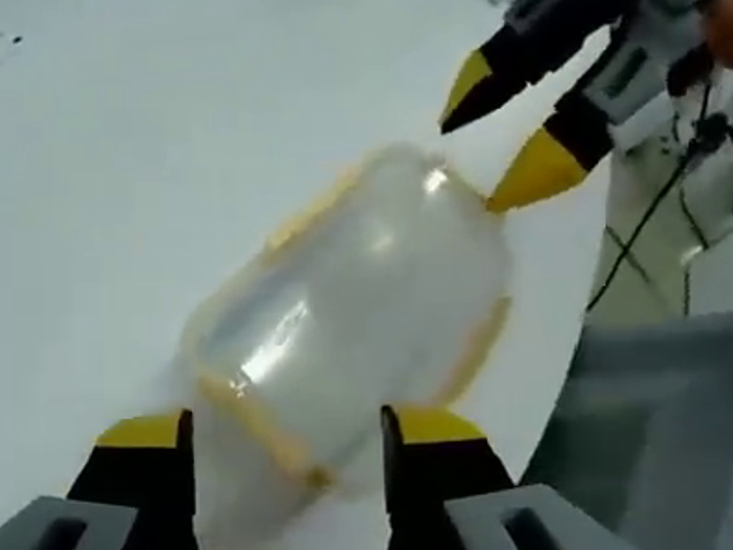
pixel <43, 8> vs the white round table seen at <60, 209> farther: Pixel <43, 8>
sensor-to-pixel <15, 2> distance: 9 in
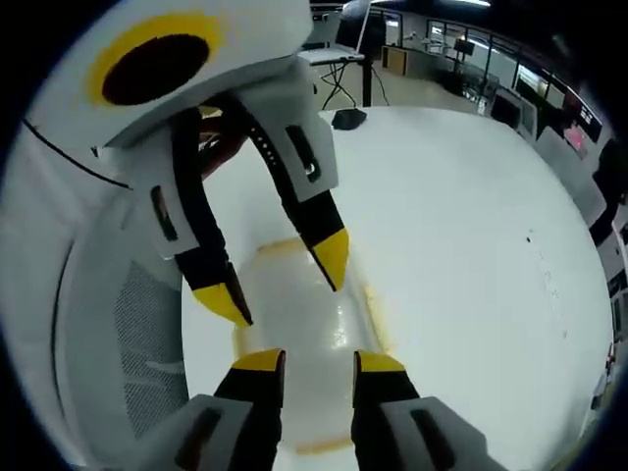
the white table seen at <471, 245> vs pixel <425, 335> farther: The white table seen at <471, 245>
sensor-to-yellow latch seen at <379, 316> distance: 8 in
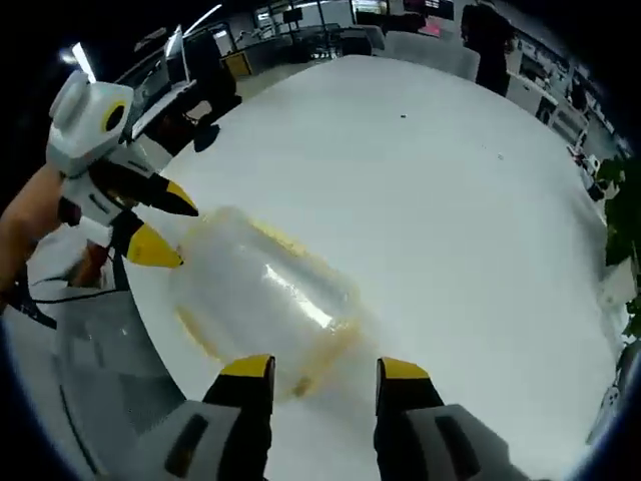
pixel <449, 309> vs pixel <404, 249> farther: Pixel <404, 249>
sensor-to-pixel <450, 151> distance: 11 in
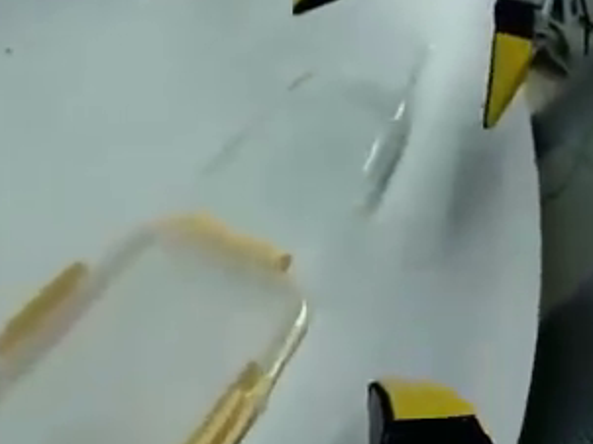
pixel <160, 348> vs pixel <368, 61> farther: Pixel <368, 61>
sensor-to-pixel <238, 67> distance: 15 in
